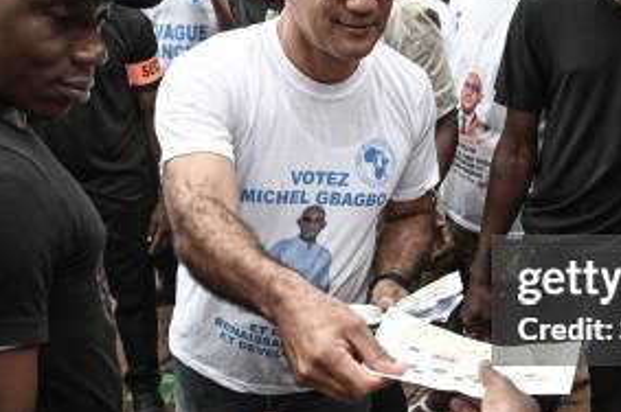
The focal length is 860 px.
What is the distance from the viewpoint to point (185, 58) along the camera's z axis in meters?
2.34

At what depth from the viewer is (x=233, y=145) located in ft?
7.31

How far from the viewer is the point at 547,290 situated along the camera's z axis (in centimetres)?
303

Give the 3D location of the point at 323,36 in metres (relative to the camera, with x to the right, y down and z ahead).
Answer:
(0.03, -0.43, 2.17)

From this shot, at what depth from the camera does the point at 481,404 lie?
5.49ft

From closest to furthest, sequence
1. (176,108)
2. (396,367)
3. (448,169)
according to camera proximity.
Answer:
(396,367)
(176,108)
(448,169)

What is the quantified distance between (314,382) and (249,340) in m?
0.60

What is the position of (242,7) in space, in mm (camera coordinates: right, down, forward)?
(-313, -924, 3966)

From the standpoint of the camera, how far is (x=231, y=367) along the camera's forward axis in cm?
244

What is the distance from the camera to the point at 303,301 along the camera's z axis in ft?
6.03

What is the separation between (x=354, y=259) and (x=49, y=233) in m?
1.02

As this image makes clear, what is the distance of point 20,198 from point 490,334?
202 cm

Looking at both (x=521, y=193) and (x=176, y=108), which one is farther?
(x=521, y=193)

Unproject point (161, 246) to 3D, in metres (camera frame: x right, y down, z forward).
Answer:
(-0.66, 0.18, 3.90)

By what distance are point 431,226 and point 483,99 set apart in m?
1.17

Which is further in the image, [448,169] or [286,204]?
[448,169]

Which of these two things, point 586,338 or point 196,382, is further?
point 586,338

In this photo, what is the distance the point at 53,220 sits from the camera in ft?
5.23

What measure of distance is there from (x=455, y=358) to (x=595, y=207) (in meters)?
1.22

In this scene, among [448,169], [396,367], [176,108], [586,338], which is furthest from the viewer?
[448,169]

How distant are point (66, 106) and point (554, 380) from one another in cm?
121

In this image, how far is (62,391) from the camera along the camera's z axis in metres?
1.83

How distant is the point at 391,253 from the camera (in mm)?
2515
